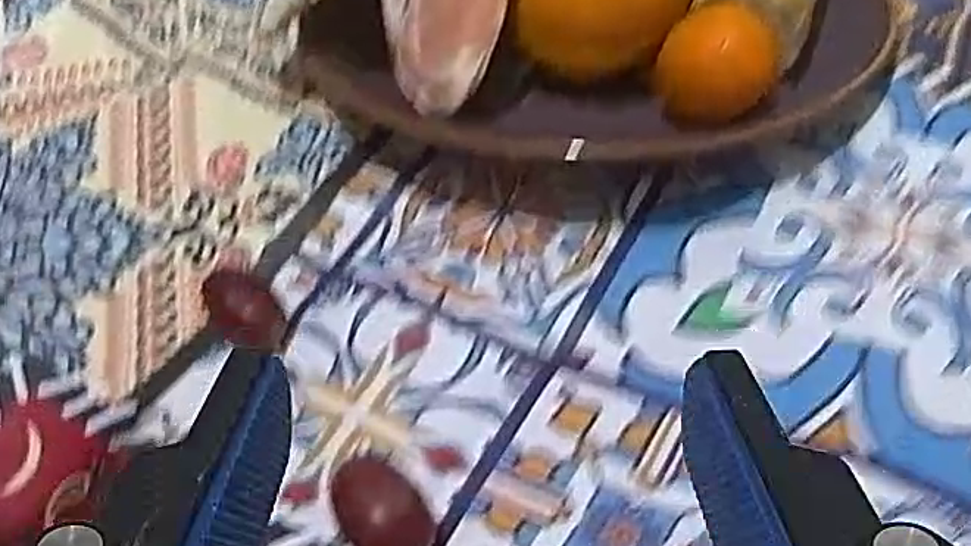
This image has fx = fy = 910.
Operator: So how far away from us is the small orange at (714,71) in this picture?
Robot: 0.230 metres
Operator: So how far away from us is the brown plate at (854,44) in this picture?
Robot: 0.255 metres
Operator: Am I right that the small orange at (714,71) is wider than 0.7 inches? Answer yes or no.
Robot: Yes
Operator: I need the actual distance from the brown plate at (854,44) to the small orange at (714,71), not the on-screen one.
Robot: 0.058 metres
